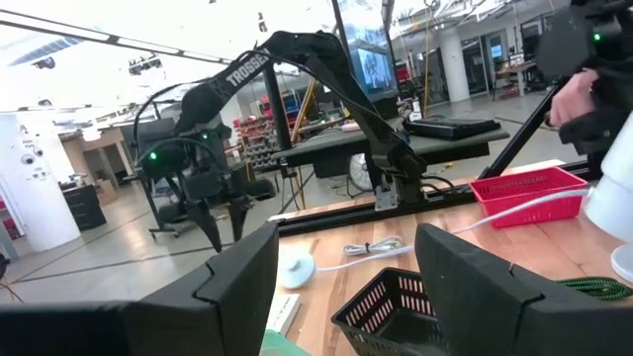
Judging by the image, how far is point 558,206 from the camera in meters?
0.500

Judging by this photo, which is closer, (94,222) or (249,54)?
(249,54)

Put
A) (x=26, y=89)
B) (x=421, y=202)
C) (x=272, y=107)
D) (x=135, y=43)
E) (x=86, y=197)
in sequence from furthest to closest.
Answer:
(x=86, y=197) > (x=26, y=89) > (x=135, y=43) > (x=272, y=107) > (x=421, y=202)

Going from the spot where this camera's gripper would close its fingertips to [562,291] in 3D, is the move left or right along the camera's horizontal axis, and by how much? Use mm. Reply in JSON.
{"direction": "right", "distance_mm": 37}

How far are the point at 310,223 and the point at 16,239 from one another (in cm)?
516.2

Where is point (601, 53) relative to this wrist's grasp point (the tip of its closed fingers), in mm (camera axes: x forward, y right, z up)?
(174, 242, 133)

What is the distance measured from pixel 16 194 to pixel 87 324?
17.467 feet

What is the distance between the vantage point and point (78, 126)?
14.373 feet

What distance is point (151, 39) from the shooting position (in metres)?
3.656

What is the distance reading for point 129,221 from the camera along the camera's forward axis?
4953 mm

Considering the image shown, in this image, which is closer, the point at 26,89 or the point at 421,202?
the point at 421,202

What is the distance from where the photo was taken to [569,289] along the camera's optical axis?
6.3cm

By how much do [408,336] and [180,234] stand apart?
155.79 inches

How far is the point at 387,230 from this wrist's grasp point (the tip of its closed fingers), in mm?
555

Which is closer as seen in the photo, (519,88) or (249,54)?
(249,54)

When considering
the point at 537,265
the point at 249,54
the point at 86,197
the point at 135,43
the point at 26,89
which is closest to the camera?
the point at 537,265

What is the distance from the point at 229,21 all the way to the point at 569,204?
4.507m

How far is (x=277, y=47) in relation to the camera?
1.883ft

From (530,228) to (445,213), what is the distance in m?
0.167

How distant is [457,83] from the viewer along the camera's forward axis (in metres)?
4.282

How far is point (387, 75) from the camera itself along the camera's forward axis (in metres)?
1.343

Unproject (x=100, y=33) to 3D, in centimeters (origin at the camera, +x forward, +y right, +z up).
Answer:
(314.4, -217.4, 147.1)

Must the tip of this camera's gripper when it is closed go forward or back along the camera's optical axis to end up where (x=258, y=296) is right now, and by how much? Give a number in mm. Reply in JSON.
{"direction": "back", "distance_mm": 27}

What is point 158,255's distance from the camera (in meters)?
3.348

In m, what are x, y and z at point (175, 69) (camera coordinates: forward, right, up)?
(4.363, -1.971, 1.529)

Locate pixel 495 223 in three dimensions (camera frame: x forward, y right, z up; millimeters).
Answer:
(537, 296, -72)

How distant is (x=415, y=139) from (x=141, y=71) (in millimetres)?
4525
